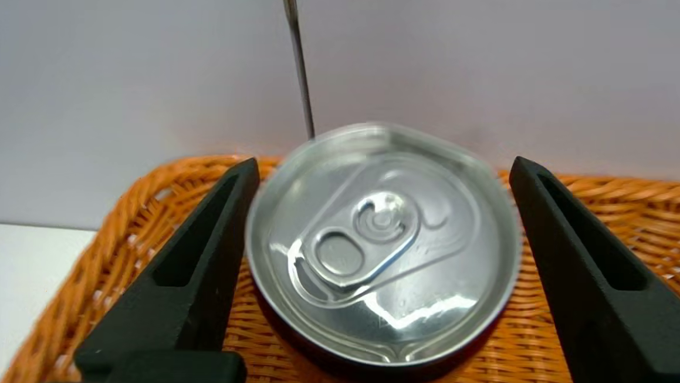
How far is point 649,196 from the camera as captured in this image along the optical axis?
0.165 meters

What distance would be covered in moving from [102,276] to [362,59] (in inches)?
5.54

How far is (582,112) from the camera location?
15.5cm

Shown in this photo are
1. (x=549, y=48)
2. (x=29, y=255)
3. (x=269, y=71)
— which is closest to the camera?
(x=549, y=48)

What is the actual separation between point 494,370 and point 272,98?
6.98 inches

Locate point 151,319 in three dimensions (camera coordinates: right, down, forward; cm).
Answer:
(-3.2, 2.1, 6.5)

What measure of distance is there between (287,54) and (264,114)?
0.035 metres

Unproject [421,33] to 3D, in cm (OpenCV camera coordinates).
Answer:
(3.0, -5.8, 13.7)

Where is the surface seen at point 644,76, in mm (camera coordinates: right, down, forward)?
(116, -44, 140)

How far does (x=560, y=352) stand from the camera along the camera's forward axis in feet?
0.659

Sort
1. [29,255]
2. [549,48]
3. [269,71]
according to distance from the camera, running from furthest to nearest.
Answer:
1. [29,255]
2. [269,71]
3. [549,48]

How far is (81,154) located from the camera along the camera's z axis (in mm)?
220

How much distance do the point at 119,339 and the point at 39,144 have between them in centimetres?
21.3

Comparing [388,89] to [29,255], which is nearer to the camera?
[388,89]

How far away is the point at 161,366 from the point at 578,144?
0.592 ft

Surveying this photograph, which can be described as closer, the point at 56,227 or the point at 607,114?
the point at 607,114

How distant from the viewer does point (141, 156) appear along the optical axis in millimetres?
215

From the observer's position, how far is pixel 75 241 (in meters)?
0.281

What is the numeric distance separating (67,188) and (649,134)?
0.324 meters

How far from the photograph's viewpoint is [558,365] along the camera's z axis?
0.197 meters

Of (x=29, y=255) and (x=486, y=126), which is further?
(x=29, y=255)

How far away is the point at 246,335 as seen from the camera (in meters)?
0.215

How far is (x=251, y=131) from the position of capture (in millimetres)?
187
